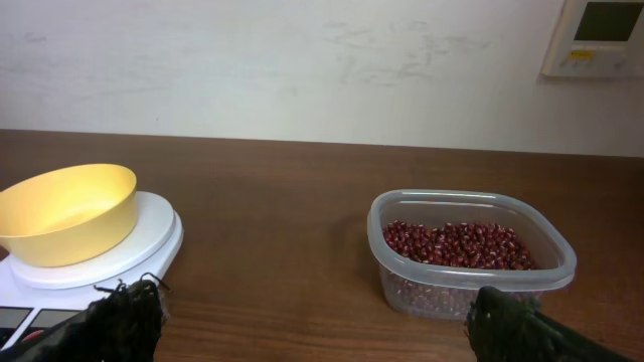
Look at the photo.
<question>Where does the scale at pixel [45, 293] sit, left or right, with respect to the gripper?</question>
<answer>Left</answer>
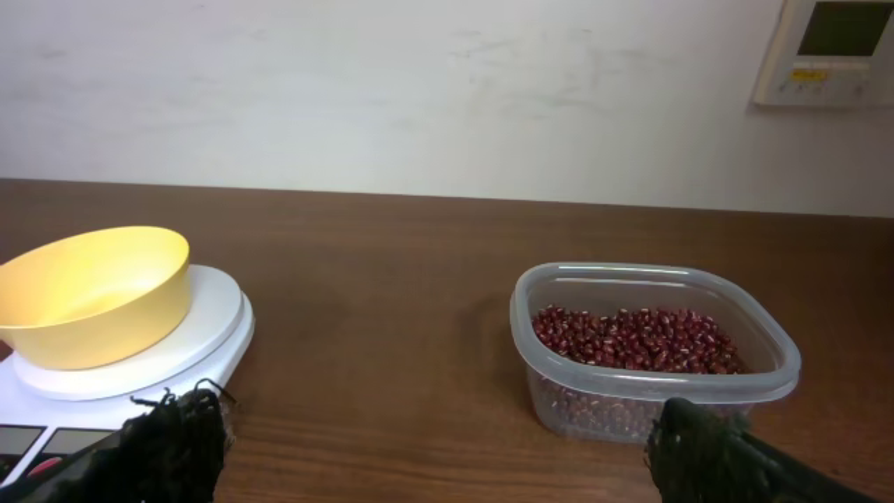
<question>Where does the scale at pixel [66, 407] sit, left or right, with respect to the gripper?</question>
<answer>Left</answer>
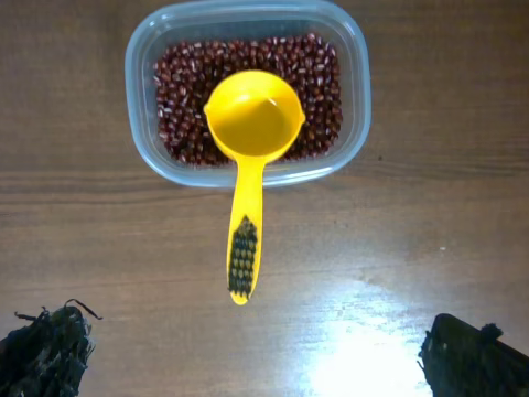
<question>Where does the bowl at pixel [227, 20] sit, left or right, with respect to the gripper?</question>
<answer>Left</answer>
